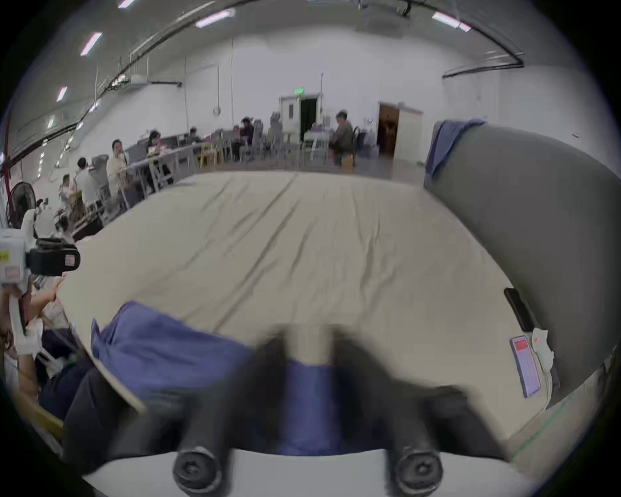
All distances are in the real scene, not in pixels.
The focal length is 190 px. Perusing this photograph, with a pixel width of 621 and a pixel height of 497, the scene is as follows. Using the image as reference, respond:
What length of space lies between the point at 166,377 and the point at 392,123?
7.585 metres

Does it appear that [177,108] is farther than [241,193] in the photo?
Yes

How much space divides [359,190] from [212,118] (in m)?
8.217

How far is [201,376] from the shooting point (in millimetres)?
227

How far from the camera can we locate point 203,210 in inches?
29.33

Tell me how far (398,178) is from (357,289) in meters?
4.219

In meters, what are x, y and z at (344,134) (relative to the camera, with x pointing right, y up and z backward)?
(0.738, 2.479, -3.575)

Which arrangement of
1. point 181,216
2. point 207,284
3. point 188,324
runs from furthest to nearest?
point 181,216 > point 207,284 > point 188,324

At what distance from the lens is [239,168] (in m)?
3.984

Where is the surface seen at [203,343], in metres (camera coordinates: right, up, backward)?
(-0.195, -0.173, -0.279)

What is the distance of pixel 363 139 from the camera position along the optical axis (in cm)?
374.9

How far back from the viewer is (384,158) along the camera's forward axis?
5.851m

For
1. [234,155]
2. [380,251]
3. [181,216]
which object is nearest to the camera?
[380,251]

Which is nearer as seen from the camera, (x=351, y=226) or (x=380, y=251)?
(x=380, y=251)

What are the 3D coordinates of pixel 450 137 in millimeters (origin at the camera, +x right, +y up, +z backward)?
(764, 603, -715)

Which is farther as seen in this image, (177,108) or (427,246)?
(177,108)

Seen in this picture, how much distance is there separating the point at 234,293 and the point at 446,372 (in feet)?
1.521

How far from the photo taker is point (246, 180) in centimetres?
112.6

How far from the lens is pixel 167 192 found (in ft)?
3.357

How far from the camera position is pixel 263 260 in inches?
19.10

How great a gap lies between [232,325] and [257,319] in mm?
51

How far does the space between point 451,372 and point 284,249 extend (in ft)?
1.641

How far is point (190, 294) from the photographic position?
1.234 ft
